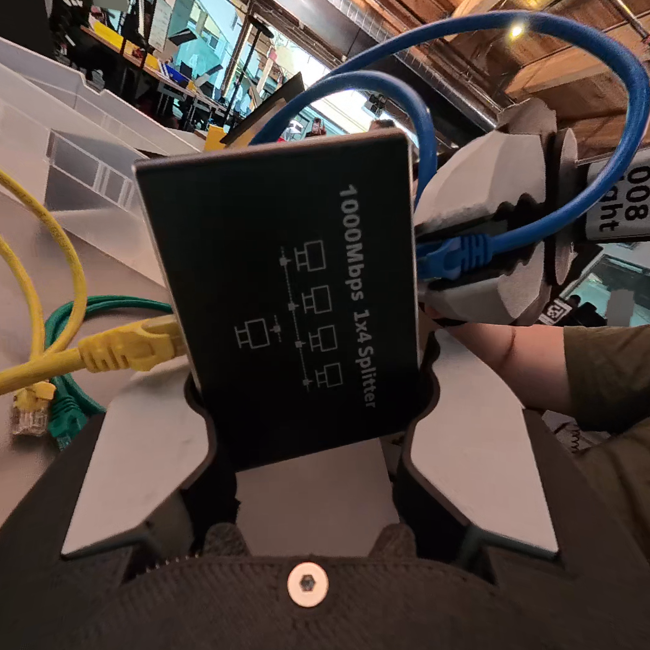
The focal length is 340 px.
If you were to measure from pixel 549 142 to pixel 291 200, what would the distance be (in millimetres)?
139

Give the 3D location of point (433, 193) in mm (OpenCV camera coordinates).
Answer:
(32, -39, 105)

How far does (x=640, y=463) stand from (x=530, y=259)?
288 millimetres

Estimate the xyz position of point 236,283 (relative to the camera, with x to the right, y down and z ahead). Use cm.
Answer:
(-2.2, -1.0, 8.2)

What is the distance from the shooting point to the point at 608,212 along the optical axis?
0.184 metres

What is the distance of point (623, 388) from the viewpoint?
351 mm

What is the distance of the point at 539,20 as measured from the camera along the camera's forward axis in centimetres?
12.4

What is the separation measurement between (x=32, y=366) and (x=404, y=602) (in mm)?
102

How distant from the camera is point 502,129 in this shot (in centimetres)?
12.3

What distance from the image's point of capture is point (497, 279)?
11.4 cm

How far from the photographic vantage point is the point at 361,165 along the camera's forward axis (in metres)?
0.080

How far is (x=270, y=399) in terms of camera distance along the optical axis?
9.2cm

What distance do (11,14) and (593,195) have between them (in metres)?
1.275

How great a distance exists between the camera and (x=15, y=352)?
0.186m

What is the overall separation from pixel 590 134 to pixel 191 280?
6.790m

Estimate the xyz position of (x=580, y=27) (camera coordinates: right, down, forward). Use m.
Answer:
(0.081, -0.094, 0.117)

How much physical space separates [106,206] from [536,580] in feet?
1.218

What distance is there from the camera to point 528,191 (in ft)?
0.440
